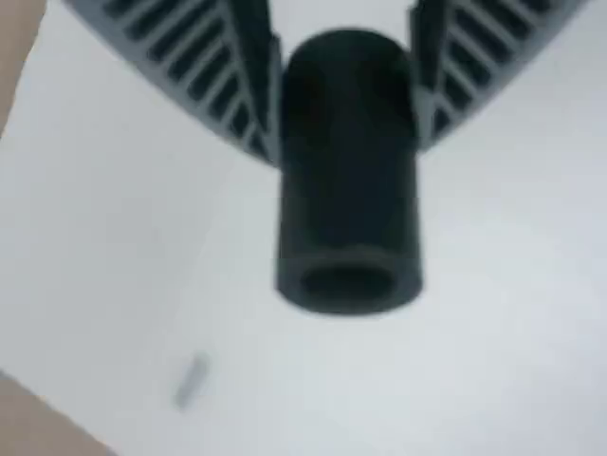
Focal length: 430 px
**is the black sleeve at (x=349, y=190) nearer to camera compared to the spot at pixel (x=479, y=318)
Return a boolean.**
true

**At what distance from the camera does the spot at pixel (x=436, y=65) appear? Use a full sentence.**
The z-distance from the camera to the spot at pixel (x=436, y=65) is 4 inches.

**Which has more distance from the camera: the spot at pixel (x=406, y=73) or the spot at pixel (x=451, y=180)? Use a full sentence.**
Of the spot at pixel (x=451, y=180) and the spot at pixel (x=406, y=73), the more distant from the viewpoint is the spot at pixel (x=451, y=180).

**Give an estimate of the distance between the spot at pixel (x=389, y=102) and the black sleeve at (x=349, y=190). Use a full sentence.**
The segment joining the spot at pixel (x=389, y=102) and the black sleeve at (x=349, y=190) has a length of 1 inch.

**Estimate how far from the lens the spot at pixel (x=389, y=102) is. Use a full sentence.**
The distance between the lens and the spot at pixel (x=389, y=102) is 4 inches.

